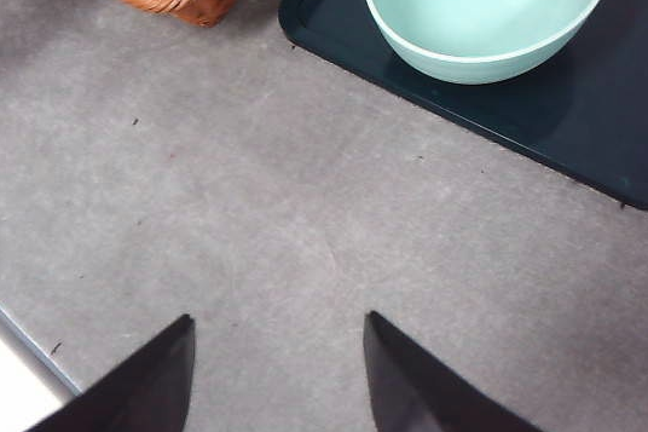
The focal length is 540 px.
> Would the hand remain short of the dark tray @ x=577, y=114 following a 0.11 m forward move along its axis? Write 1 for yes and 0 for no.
1
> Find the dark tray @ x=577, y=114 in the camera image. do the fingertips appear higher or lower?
lower
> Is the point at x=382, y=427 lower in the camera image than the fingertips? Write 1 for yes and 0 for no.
1
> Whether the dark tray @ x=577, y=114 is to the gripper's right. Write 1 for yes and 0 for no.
1
